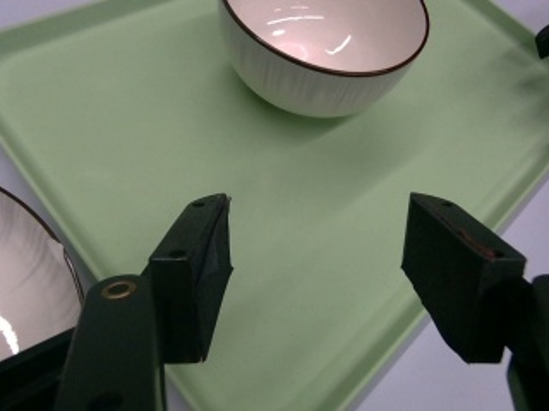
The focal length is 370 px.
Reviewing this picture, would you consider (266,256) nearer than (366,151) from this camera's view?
Yes

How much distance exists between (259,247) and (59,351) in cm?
12.9

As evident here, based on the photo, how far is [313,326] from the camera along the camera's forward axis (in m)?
0.18

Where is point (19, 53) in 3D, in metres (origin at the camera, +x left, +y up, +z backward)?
(0.148, 0.088, -0.216)

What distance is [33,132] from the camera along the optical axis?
0.20 meters

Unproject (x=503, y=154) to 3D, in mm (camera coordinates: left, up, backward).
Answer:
(-160, 35, -255)

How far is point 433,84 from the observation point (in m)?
0.27

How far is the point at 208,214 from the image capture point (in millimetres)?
93

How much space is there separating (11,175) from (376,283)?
193 mm

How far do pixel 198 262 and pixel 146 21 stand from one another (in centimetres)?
23.0

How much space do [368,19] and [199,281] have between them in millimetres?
214

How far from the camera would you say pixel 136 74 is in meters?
0.23

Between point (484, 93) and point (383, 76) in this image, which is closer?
point (383, 76)

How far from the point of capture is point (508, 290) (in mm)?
72

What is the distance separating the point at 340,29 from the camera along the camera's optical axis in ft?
0.79

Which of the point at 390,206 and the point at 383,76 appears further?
the point at 390,206

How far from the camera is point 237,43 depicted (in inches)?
7.08
